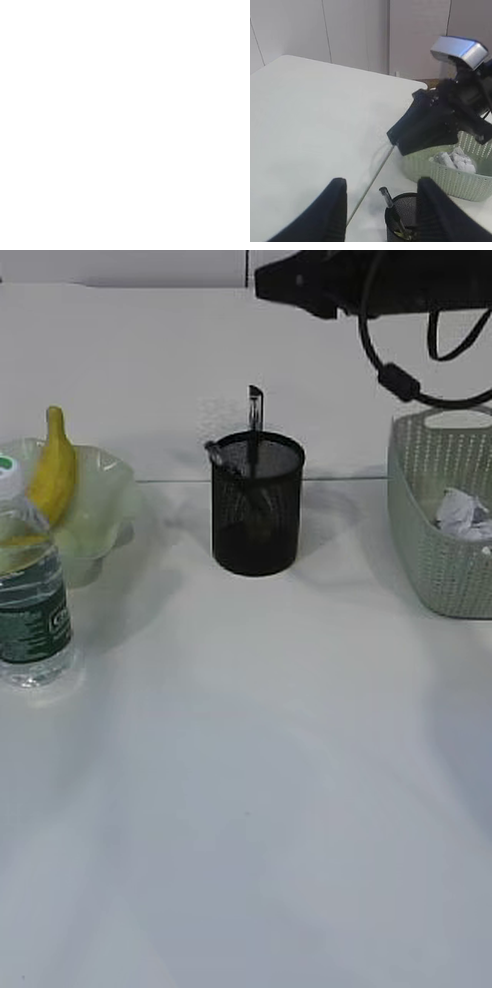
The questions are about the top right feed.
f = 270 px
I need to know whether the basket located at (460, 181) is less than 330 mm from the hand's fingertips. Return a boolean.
false
